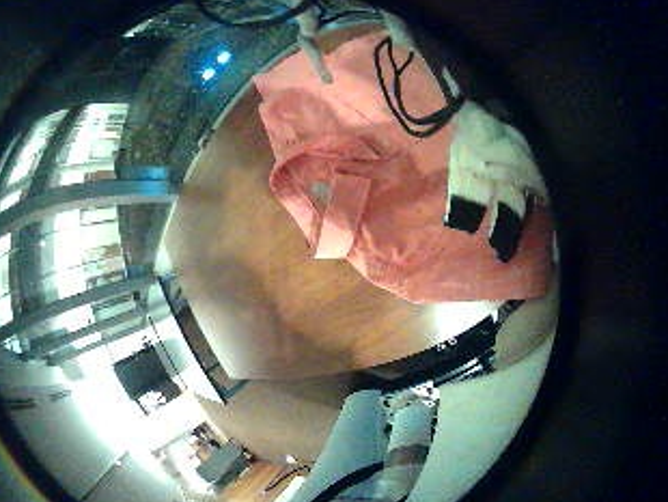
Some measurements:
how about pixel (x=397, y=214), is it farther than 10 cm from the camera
yes
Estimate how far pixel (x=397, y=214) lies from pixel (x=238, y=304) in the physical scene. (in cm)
approximately 35.3 cm
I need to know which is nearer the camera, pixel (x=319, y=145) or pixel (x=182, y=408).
pixel (x=319, y=145)
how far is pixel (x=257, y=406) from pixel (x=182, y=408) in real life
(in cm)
approximately 487.7 cm
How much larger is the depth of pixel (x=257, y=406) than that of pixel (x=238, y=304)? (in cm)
approximately 112.4 cm
